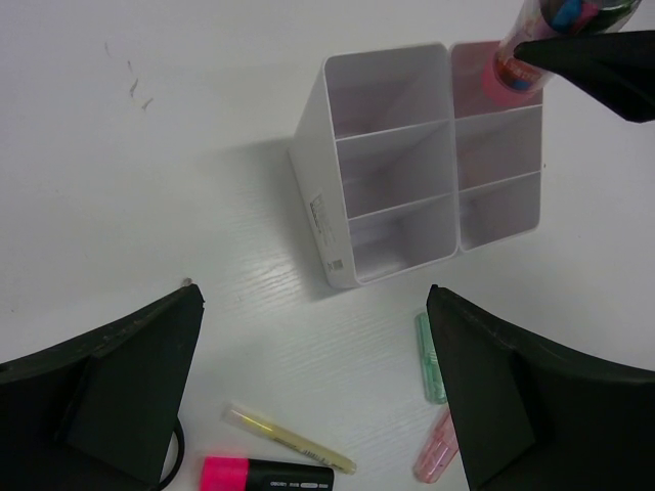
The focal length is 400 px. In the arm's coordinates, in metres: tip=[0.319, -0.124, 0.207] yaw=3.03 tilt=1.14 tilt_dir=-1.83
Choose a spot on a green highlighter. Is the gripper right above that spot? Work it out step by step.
Green highlighter: at (435, 391)
Spot straight below the gripper: (251, 324)
Error right in the image ≈ 0.171 m
Error up in the image ≈ -0.059 m
Image right, in the arm's axes = (cos(yaw), sin(yaw)) = (cos(3.03), sin(3.03)) = (-0.994, 0.111)
Image up, in the arm's axes = (-sin(yaw), cos(yaw)) = (-0.111, -0.994)
Move = error right * image right + error up * image up = 0.171 * (-0.994, 0.111) + (-0.059) * (-0.111, -0.994) = (-0.163, 0.078) m
New position = tip + move = (0.319, -0.124) + (-0.163, 0.078) = (0.156, -0.046) m
Length of the move = sqrt((-0.163)^2 + 0.078^2) = 0.181 m
Lined up (within 0.02 m)? 0.181 >= 0.02, so no
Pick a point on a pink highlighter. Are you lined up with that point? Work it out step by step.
Pink highlighter: at (440, 450)
Spot straight below the gripper: (251, 324)
Error right in the image ≈ 0.173 m
Error up in the image ≈ -0.111 m
Image right, in the arm's axes = (cos(yaw), sin(yaw)) = (cos(3.03), sin(3.03)) = (-0.994, 0.111)
Image up, in the arm's axes = (-sin(yaw), cos(yaw)) = (-0.111, -0.994)
Move = error right * image right + error up * image up = 0.173 * (-0.994, 0.111) + (-0.111) * (-0.111, -0.994) = (-0.160, 0.130) m
New position = tip + move = (0.319, -0.124) + (-0.160, 0.130) = (0.159, 0.006) m
Length of the move = sqrt((-0.160)^2 + 0.130^2) = 0.206 m
Lined up (within 0.02 m)? 0.206 >= 0.02, so no
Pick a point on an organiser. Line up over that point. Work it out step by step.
Organiser: at (420, 173)
Spot straight below the gripper: (251, 324)
Error right in the image ≈ 0.129 m
Error up in the image ≈ 0.124 m
Image right, in the arm's axes = (cos(yaw), sin(yaw)) = (cos(3.03), sin(3.03)) = (-0.994, 0.111)
Image up, in the arm's axes = (-sin(yaw), cos(yaw)) = (-0.111, -0.994)
Move = error right * image right + error up * image up = 0.129 * (-0.994, 0.111) + 0.124 * (-0.111, -0.994) = (-0.142, -0.109) m
New position = tip + move = (0.319, -0.124) + (-0.142, -0.109) = (0.177, -0.233) m
Length of the move = sqrt((-0.142)^2 + (-0.109)^2) = 0.179 m
Already lined up (within 0.02 m)? 0.179 >= 0.02, so no
